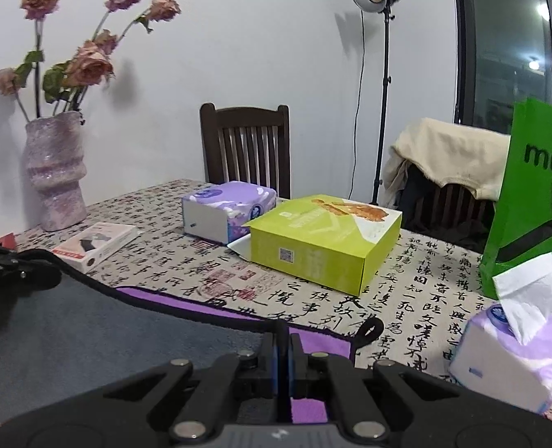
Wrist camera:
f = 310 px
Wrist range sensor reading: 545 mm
Measure the straight-line distance from the purple vase near column 55, row 169 to the open tissue pack near column 522, row 346. I need it in inches. Roughly is fine. Reply in plain English. The actual distance between the purple vase near column 55, row 169 and the open tissue pack near column 522, row 346 is close to 29in.
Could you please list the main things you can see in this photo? I can see a vase of flowers, a patterned tablecloth, a few boxes, two chairs, a dark grey cloth, a black stand and a green bag.
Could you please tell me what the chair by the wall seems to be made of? It seems to be made of dark wood.
What's the depth to the purple vase near column 55, row 169, in inches? Roughly is fine. Reply in plain English. The depth of the purple vase near column 55, row 169 is 19in.
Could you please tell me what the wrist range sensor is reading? It reads 545 mm.
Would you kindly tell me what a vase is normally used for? A vase is normally used for holding and displaying flowers.
So how far away from us is the open tissue pack near column 522, row 346 in this picture, in inches? Roughly is fine. Reply in plain English. The photo places the open tissue pack near column 522, row 346 at a depth of 6in.
